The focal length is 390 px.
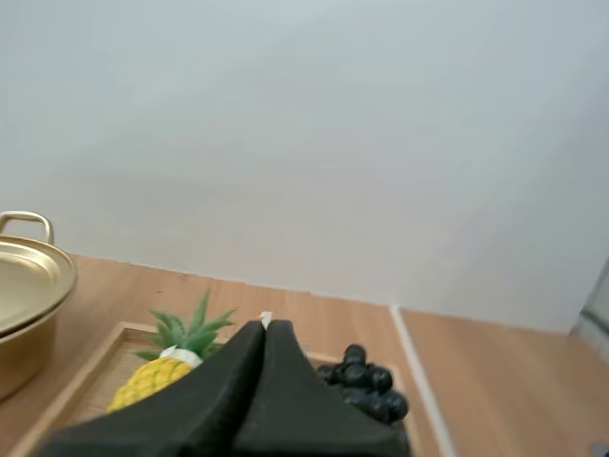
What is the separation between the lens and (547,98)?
0.42m

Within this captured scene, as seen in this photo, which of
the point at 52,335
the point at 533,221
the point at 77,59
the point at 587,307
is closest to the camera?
the point at 52,335

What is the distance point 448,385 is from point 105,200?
0.44 m

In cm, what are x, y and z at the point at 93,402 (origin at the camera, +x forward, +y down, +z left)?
(28.6, 12.9, 15.6)

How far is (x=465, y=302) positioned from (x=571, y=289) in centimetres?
14.4

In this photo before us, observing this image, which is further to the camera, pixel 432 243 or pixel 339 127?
pixel 432 243

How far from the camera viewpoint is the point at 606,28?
1.263ft

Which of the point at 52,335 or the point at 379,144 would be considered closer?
the point at 52,335

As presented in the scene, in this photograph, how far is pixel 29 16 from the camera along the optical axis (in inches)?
15.84

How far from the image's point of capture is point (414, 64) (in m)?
0.41

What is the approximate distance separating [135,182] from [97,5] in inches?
7.34

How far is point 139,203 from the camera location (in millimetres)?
477

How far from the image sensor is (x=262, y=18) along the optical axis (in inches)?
15.70

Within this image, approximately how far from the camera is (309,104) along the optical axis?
1.416 feet

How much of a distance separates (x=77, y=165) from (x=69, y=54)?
0.398ft

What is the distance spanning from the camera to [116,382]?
308 mm

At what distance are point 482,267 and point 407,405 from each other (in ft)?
0.95

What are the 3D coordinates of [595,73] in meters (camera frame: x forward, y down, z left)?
(0.401, -0.164, -0.308)

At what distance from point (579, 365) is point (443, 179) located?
0.931 feet

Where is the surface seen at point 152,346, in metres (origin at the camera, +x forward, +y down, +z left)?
(0.351, 0.106, 0.137)

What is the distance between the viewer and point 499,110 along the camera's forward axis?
1.406 ft

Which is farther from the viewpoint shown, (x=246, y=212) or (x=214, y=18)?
(x=246, y=212)

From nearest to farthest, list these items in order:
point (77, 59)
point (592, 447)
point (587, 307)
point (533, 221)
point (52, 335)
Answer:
point (52, 335)
point (592, 447)
point (77, 59)
point (533, 221)
point (587, 307)
